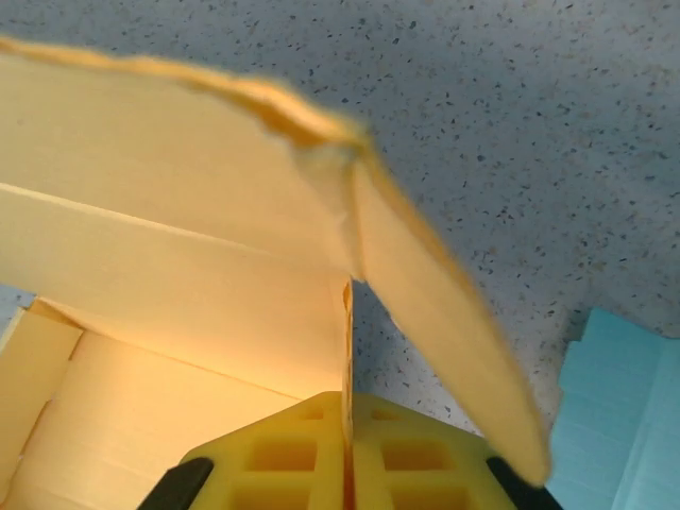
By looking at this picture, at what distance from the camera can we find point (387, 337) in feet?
0.629

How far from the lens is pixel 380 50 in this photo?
21.4 cm

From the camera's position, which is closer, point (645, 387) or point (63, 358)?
point (645, 387)

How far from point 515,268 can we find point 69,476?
218 millimetres

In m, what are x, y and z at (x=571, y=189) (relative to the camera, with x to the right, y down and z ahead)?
(0.103, -0.031, 0.186)

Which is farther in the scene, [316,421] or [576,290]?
[576,290]

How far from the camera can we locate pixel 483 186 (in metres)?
0.194

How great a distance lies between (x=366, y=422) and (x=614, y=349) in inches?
5.47

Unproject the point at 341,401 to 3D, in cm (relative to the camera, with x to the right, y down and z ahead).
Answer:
(0.0, 2.9, 8.4)

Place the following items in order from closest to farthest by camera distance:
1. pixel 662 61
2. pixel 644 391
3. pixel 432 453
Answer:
1. pixel 432 453
2. pixel 644 391
3. pixel 662 61

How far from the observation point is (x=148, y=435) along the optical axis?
185 millimetres

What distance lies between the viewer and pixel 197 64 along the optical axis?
0.233 metres

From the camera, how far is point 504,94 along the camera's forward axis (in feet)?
0.651

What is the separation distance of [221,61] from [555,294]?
210 millimetres

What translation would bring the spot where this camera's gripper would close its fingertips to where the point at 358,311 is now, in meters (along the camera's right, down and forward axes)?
(0.007, -0.010, 0.103)

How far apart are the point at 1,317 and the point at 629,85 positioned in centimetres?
34.5

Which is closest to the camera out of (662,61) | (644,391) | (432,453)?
(432,453)

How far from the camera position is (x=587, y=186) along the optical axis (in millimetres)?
185

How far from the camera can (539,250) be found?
0.607ft

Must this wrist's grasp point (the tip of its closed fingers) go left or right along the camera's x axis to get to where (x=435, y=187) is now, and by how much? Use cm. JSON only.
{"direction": "right", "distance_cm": 4.3}

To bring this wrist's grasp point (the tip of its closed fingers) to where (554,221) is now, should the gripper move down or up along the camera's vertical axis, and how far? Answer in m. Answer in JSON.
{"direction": "up", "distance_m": 0.052}

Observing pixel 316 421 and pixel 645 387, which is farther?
pixel 645 387

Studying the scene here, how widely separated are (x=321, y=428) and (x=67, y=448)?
171 mm

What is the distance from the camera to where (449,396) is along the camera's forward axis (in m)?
0.184

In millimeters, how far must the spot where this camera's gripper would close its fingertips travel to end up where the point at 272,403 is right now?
102

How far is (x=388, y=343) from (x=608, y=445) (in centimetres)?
9.6

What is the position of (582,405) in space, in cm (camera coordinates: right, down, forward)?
(9.4, 5.7, 16.1)
